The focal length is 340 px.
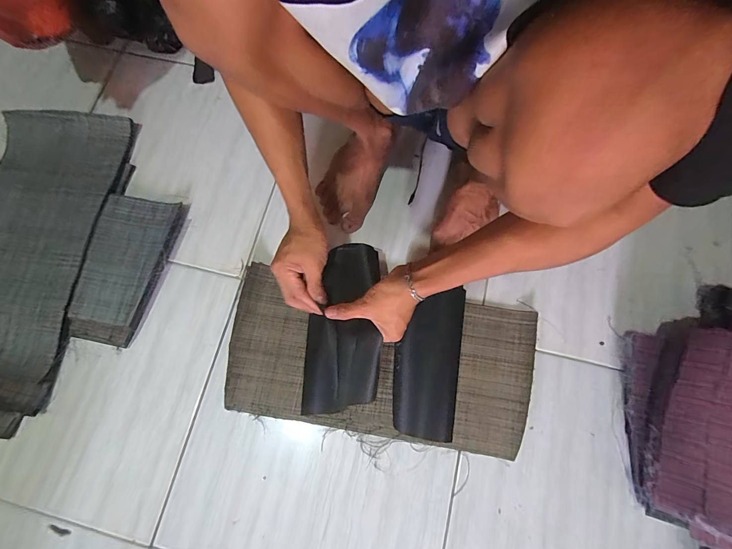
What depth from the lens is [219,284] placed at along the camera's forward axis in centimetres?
58.3

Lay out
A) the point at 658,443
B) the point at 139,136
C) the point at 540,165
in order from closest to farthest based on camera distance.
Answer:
the point at 540,165
the point at 658,443
the point at 139,136

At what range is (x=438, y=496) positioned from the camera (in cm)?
49.7

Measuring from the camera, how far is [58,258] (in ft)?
1.915

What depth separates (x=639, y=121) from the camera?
6.01 inches

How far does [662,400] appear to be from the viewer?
46.5cm

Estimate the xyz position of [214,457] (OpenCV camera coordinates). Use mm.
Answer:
(-225, 272, 511)

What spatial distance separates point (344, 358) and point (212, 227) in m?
0.349

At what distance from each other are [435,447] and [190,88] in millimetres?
805

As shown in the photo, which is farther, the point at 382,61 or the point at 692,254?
the point at 692,254

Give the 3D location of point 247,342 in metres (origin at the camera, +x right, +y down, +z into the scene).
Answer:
(-0.186, 0.107, 0.541)

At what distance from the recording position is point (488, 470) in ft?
1.656

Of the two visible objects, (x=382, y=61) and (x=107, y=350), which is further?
(x=107, y=350)

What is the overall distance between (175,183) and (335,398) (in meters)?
0.496

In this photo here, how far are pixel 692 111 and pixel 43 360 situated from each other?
31.16 inches

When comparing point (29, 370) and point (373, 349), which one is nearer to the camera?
point (373, 349)

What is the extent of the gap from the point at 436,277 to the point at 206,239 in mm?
415

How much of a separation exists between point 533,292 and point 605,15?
18.39 inches

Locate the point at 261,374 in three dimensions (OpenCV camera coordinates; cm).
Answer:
(-16.2, 15.5, 53.5)

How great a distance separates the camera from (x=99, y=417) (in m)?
0.534

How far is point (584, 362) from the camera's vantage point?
1.773 feet

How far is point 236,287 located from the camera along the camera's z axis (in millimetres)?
582

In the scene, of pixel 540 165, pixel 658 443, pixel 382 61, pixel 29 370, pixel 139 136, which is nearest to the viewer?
pixel 540 165
